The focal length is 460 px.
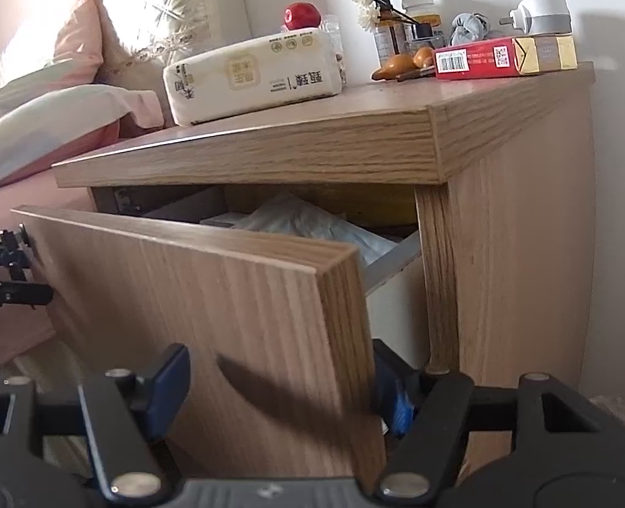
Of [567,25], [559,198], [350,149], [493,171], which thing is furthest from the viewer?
[567,25]

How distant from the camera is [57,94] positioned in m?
0.567

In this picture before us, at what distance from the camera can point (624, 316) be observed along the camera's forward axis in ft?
1.749

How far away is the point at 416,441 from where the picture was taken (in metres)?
0.070

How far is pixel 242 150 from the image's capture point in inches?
7.76

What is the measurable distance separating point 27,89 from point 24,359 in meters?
0.491

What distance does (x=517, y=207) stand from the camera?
22.2 centimetres

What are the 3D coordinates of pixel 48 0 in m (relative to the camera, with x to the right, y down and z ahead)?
(-0.699, -0.688, 0.950)

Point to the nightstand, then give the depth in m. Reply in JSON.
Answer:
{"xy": [327, 139], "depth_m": 0.164}

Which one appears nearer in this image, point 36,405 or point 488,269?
point 36,405

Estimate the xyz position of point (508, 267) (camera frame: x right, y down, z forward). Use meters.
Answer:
(0.102, 0.007, 0.223)

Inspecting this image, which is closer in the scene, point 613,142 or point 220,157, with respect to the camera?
point 220,157

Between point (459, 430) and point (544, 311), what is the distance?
27.5 centimetres

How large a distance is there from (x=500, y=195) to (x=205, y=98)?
24.8cm

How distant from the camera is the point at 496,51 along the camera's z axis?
0.733 feet

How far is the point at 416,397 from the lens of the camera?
0.308 feet

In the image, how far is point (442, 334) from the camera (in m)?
0.192

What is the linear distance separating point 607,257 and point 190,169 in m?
0.550
